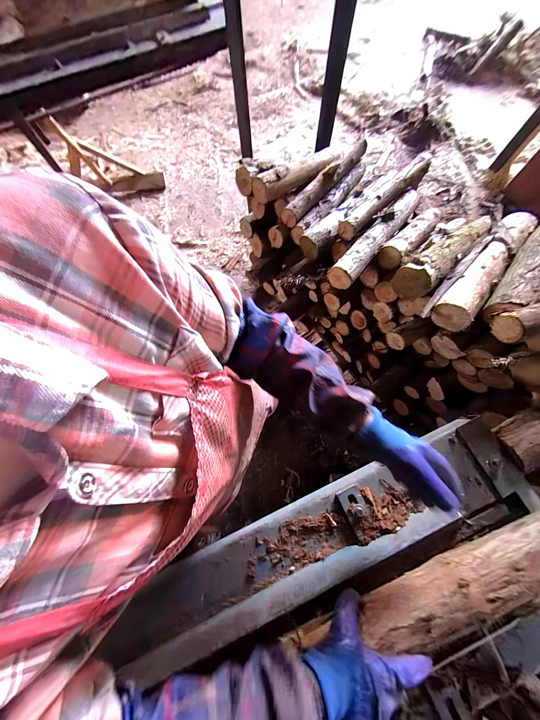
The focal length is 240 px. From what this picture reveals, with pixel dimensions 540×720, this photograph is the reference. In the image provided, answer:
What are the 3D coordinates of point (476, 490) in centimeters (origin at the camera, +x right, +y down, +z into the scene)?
(36.9, 23.3, 43.1)

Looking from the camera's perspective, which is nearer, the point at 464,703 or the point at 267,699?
the point at 267,699

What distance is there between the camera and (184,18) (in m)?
1.128

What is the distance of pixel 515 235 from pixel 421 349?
401 millimetres

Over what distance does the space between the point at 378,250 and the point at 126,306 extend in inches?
32.71

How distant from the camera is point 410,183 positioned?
0.920m

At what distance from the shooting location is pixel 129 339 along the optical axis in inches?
7.03

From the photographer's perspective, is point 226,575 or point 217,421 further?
point 226,575

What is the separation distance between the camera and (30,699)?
15.7cm

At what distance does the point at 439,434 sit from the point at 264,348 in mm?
404

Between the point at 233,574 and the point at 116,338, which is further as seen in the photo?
the point at 233,574

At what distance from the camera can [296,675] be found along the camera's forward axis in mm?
273

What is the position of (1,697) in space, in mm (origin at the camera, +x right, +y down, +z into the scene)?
(-148, 187, 134)

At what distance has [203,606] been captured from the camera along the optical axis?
0.403 meters

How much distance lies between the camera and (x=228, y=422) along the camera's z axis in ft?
0.934

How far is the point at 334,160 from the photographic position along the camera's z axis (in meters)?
0.984

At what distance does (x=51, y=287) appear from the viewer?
0.478 ft

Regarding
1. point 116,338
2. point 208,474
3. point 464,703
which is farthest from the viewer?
point 464,703

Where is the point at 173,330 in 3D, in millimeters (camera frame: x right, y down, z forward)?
(-84, -25, 208)

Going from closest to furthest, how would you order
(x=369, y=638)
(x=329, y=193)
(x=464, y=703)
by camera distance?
(x=369, y=638) < (x=464, y=703) < (x=329, y=193)

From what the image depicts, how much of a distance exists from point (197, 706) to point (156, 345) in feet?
1.209

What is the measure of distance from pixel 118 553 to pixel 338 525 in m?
0.360

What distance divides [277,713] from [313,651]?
7.2cm
